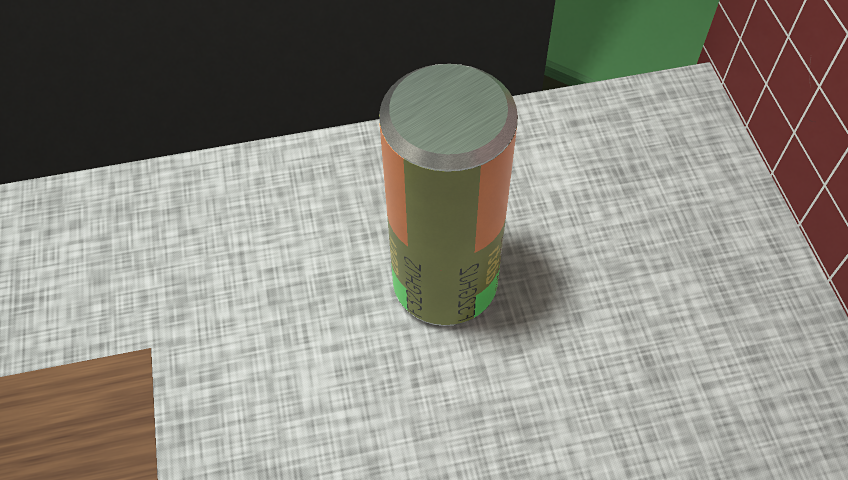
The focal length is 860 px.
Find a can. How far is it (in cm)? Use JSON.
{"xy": [447, 188], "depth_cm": 32.6}
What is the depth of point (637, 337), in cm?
42.2
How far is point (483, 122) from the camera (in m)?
0.32
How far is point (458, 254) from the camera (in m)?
0.37
